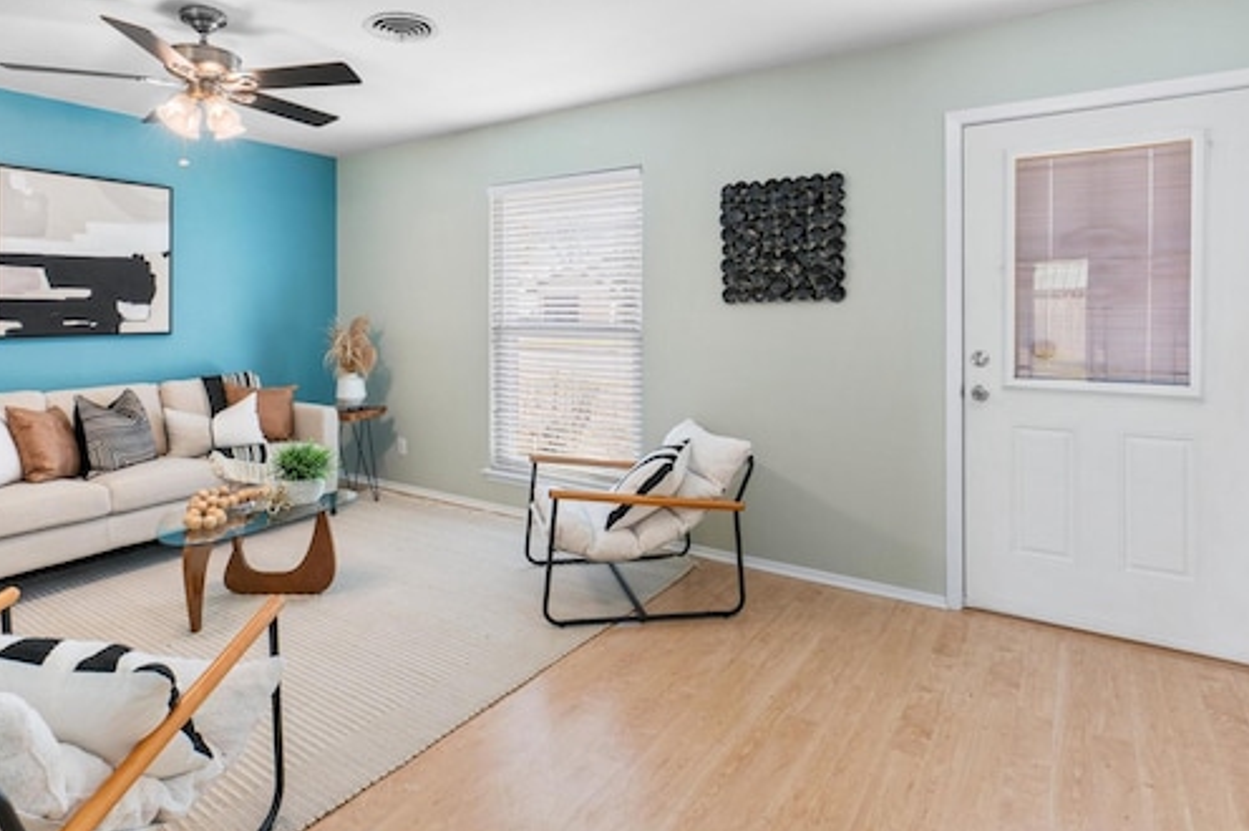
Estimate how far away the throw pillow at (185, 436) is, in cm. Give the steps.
Endpoints: (187, 411), (187, 457)
Real size ≈ 27.1 cm
Size in pixels = 457 − 411 = 46 px
Focal length ≈ 740 px
Distance from the camera = focal length × real size ÷ size in pixels = 740 × 27.1 ÷ 46 = 436.0 cm
